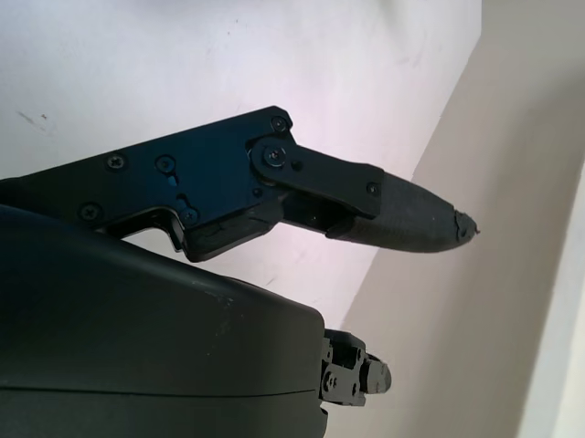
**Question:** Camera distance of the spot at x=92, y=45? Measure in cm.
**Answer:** 20.0 centimetres

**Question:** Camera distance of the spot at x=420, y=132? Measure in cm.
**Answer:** 60.5 centimetres

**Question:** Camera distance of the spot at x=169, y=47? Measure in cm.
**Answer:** 23.5 centimetres

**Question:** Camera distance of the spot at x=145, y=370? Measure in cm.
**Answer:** 6.1 centimetres

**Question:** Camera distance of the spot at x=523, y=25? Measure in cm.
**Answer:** 69.4 centimetres

